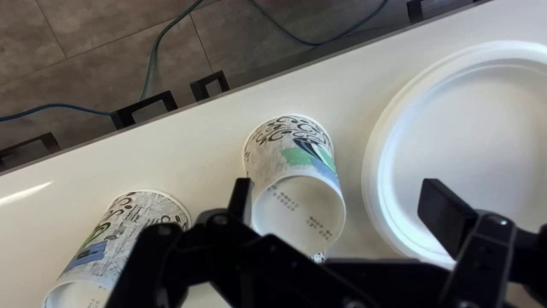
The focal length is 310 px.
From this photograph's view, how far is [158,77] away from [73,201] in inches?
35.20

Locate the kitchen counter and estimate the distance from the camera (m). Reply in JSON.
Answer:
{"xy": [192, 147], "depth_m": 0.300}

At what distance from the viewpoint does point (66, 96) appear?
3.757ft

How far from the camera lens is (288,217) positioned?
0.20 m

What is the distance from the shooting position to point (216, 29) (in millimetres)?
1065

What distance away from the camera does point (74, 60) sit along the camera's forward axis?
3.630 feet

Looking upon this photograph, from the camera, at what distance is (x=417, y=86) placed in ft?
0.88

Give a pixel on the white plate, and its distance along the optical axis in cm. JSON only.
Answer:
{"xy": [376, 179], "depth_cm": 29.5}

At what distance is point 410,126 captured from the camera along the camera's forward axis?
0.961 feet

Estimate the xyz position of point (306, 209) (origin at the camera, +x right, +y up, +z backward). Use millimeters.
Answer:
(20, -34, -197)

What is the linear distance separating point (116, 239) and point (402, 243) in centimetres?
26.1

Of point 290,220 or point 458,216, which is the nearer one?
point 458,216

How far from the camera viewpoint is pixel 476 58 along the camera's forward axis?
0.26 metres

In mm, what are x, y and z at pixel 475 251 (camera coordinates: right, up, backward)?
(58, -28, -90)

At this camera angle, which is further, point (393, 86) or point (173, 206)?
point (173, 206)

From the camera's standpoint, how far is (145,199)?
29.9 cm

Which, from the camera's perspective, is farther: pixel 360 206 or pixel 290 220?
pixel 360 206

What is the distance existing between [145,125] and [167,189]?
6.6 cm

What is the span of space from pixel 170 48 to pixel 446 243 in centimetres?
112.7
